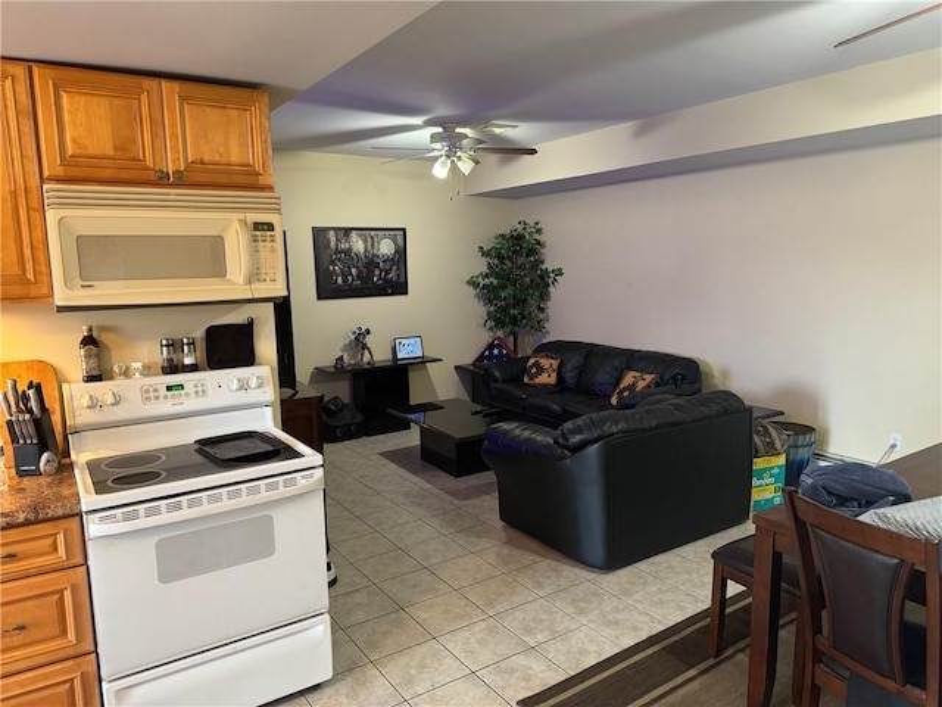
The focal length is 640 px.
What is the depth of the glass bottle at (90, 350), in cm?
244.5
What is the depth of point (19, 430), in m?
2.230
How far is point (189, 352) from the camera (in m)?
2.629
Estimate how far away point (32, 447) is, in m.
2.238
